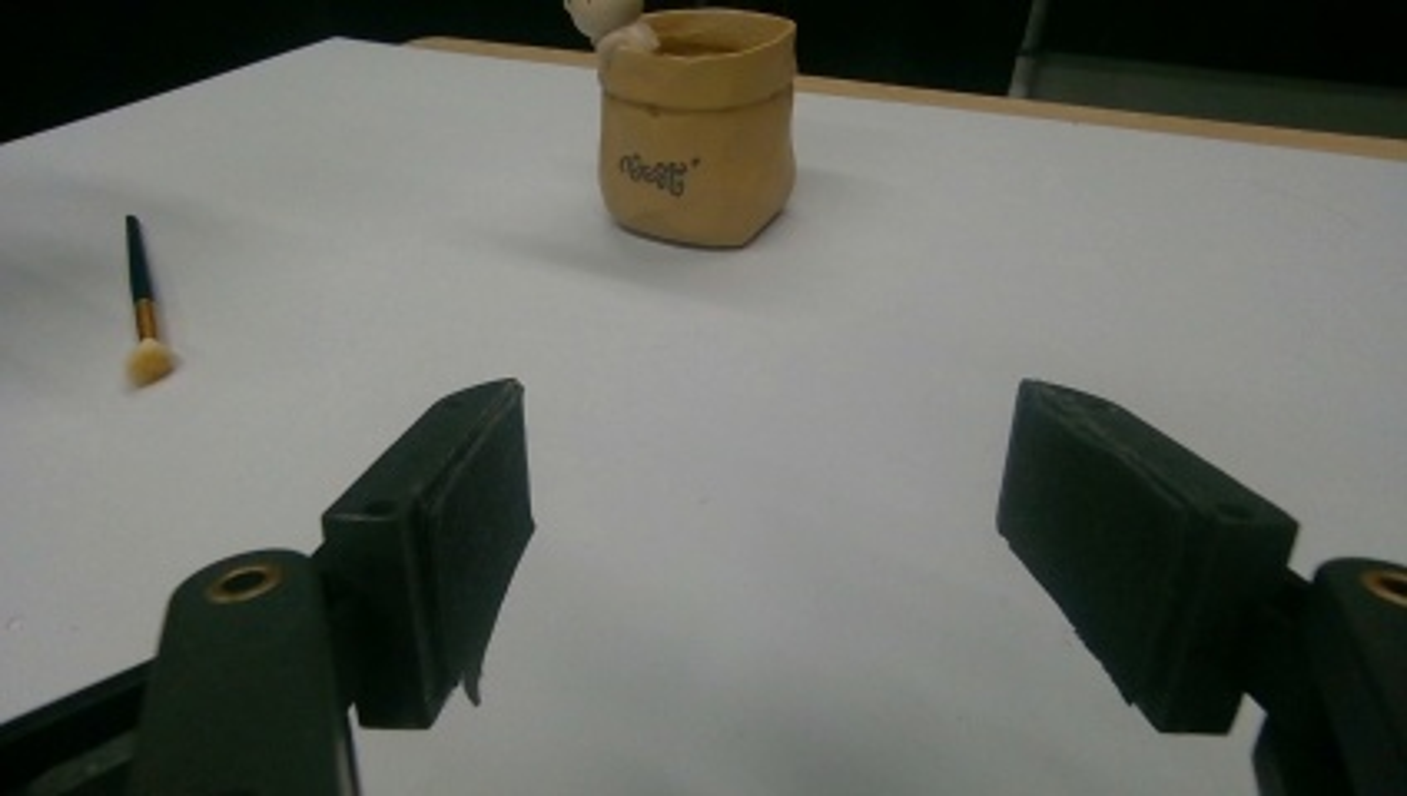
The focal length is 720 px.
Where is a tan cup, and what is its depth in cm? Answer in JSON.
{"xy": [695, 97], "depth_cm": 26.0}
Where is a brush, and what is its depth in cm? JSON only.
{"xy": [154, 359], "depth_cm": 25.4}
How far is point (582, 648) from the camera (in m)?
0.165
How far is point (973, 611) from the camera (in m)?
0.165
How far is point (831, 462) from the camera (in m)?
0.205
